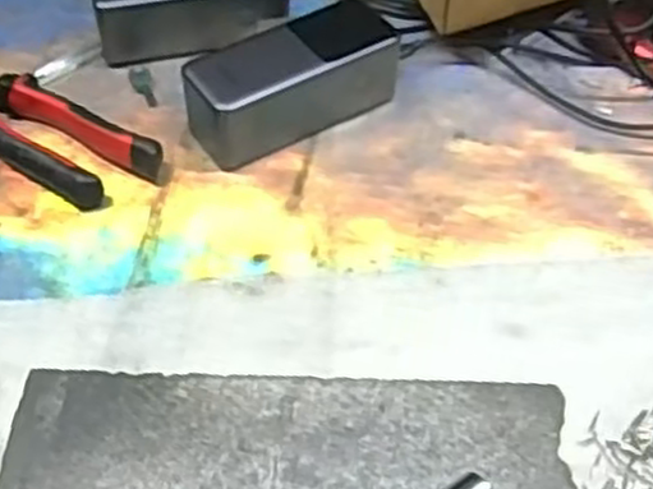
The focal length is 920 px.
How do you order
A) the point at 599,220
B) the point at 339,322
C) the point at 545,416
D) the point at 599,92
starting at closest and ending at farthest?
the point at 545,416 → the point at 339,322 → the point at 599,220 → the point at 599,92

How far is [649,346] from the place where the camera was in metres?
0.48

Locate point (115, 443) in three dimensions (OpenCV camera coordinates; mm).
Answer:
(-87, 82, 374)

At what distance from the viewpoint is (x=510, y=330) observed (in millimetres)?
483

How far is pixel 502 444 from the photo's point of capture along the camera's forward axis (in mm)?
377

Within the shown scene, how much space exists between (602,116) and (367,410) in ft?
0.97

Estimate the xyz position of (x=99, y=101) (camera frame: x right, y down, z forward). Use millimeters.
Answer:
(-149, -94, 595)

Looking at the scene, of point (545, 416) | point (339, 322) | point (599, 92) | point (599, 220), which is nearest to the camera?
point (545, 416)

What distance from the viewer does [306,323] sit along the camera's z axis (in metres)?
0.48

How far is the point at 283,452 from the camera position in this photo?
372 mm

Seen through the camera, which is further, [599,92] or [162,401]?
[599,92]

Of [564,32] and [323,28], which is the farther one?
[564,32]

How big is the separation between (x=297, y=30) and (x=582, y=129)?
0.18 metres

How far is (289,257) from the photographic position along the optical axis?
1.677ft

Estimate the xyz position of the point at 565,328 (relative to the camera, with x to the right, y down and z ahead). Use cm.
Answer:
(12.1, 4.3, 48.1)

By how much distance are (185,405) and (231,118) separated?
0.656ft

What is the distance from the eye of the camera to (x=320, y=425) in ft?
1.25

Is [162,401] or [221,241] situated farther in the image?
[221,241]

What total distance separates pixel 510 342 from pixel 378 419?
0.395 feet

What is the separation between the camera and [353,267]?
0.51 meters

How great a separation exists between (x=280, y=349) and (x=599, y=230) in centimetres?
19.3

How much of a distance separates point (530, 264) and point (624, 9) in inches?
9.06

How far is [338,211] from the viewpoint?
53.5 cm
